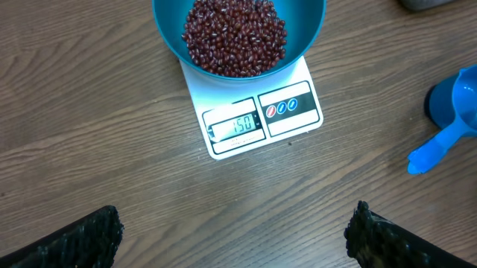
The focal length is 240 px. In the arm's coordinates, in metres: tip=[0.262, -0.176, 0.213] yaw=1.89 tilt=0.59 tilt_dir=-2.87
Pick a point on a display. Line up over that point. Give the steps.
Display: pixel (237, 126)
Spot straight below the gripper: (232, 183)
Gap right in the image ~ 0.004 m
Gap up in the image ~ 0.071 m
Image right, in the arm's axes = (cos(yaw), sin(yaw)) = (cos(1.89), sin(1.89)) = (-0.314, 0.949)
Image up, in the arm's axes = (-sin(yaw), cos(yaw)) = (-0.949, -0.314)
Move = gap right * image right + gap up * image up = 0.004 * (-0.314, 0.949) + 0.071 * (-0.949, -0.314) = (-0.069, -0.018) m
Target = tip + move = (0.262, -0.176) + (-0.069, -0.018) = (0.193, -0.194) m
Distance to move = sqrt((-0.069)**2 + (-0.018)**2) = 0.071 m
Lined up to begin with (within 0.02 m)? 0.071 >= 0.02, so no
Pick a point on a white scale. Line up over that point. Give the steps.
White scale: pixel (256, 112)
Spot straight below the gripper: (232, 183)
Gap right in the image ~ 0.027 m
Gap up in the image ~ 0.089 m
Image right, in the arm's axes = (cos(yaw), sin(yaw)) = (cos(1.89), sin(1.89)) = (-0.314, 0.949)
Image up, in the arm's axes = (-sin(yaw), cos(yaw)) = (-0.949, -0.314)
Move = gap right * image right + gap up * image up = 0.027 * (-0.314, 0.949) + 0.089 * (-0.949, -0.314) = (-0.093, -0.002) m
Target = tip + move = (0.262, -0.176) + (-0.093, -0.002) = (0.169, -0.178) m
Distance to move = sqrt((-0.093)**2 + (-0.002)**2) = 0.093 m
Lined up to begin with (within 0.02 m)? 0.093 >= 0.02, so no
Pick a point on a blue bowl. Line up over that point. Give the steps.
Blue bowl: pixel (302, 12)
Spot straight below the gripper: (232, 183)
Gap right in the image ~ 0.075 m
Gap up in the image ~ 0.194 m
Image right, in the arm's axes = (cos(yaw), sin(yaw)) = (cos(1.89), sin(1.89)) = (-0.314, 0.949)
Image up, in the arm's axes = (-sin(yaw), cos(yaw)) = (-0.949, -0.314)
Move = gap right * image right + gap up * image up = 0.075 * (-0.314, 0.949) + 0.194 * (-0.949, -0.314) = (-0.208, 0.010) m
Target = tip + move = (0.262, -0.176) + (-0.208, 0.010) = (0.054, -0.166) m
Distance to move = sqrt((-0.208)**2 + 0.010**2) = 0.208 m
Lined up to begin with (within 0.02 m)? 0.208 >= 0.02, so no
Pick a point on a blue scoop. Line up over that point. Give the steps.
Blue scoop: pixel (452, 99)
Spot straight below the gripper: (232, 183)
Gap right in the image ~ 0.257 m
Gap up in the image ~ 0.102 m
Image right, in the arm's axes = (cos(yaw), sin(yaw)) = (cos(1.89), sin(1.89)) = (-0.314, 0.949)
Image up, in the arm's axes = (-sin(yaw), cos(yaw)) = (-0.949, -0.314)
Move = gap right * image right + gap up * image up = 0.257 * (-0.314, 0.949) + 0.102 * (-0.949, -0.314) = (-0.177, 0.212) m
Target = tip + move = (0.262, -0.176) + (-0.177, 0.212) = (0.085, 0.036) m
Distance to move = sqrt((-0.177)**2 + 0.212**2) = 0.276 m
Lined up to begin with (within 0.02 m)? 0.276 >= 0.02, so no
